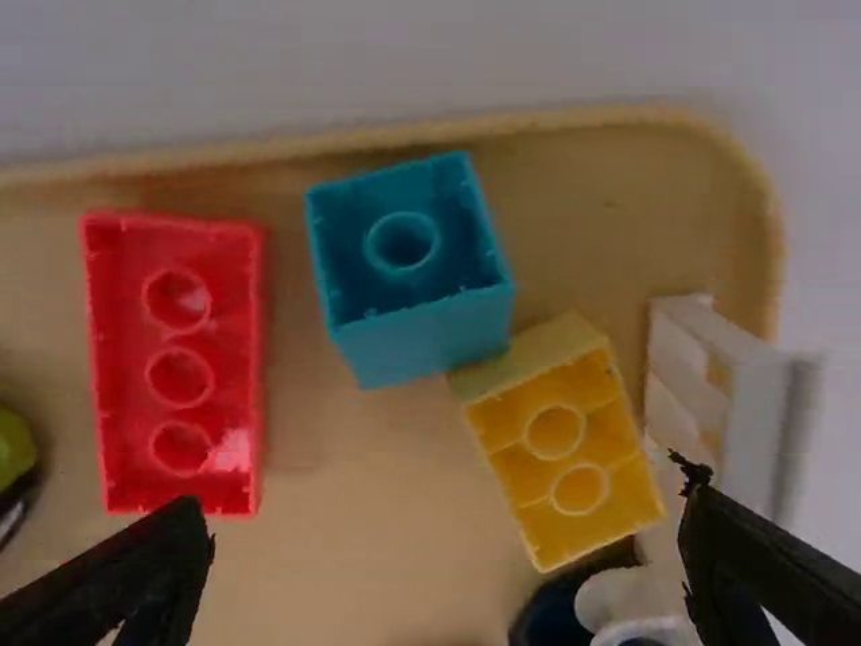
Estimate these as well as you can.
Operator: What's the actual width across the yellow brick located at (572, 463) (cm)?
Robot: Maybe 3.3 centimetres.
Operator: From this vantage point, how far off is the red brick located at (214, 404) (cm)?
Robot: 11.4 centimetres or so.
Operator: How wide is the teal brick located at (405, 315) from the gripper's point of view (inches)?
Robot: The teal brick located at (405, 315): about 1.3 inches.
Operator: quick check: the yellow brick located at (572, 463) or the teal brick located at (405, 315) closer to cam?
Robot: It's the teal brick.
